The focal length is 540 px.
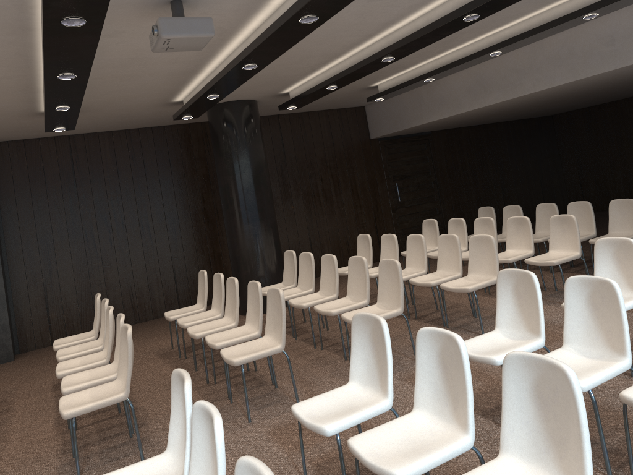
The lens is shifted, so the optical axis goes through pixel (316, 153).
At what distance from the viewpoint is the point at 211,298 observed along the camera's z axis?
9.27 meters

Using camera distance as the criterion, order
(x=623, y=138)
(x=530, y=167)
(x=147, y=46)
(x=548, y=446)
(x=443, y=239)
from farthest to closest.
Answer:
(x=530, y=167), (x=623, y=138), (x=443, y=239), (x=147, y=46), (x=548, y=446)

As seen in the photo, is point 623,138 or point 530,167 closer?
point 623,138

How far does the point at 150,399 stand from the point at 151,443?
102 centimetres

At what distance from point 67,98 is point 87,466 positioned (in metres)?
3.15

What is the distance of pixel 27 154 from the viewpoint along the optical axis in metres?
8.31

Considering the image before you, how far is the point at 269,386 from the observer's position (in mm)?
4870

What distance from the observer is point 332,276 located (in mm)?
6200

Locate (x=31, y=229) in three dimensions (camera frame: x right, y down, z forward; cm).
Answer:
(-432, 115, 821)

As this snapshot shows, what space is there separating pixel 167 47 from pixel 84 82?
1304 millimetres

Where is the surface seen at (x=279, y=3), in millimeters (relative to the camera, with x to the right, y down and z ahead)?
(-288, -1175, 4237)

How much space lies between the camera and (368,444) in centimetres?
255

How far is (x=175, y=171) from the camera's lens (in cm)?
928

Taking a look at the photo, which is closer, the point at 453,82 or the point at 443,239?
the point at 443,239

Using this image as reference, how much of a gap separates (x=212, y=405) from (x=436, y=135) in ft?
33.7

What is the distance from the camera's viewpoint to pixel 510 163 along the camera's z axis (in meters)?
12.8

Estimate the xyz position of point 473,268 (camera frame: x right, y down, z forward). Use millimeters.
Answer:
(1687, 1230, 5833)

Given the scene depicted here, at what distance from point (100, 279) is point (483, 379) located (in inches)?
252

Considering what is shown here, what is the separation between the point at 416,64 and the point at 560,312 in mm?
3735

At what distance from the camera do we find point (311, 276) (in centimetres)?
667

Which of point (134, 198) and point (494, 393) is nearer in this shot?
point (494, 393)

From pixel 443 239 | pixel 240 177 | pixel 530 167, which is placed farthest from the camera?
pixel 530 167

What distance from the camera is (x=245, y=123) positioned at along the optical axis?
8.08 meters
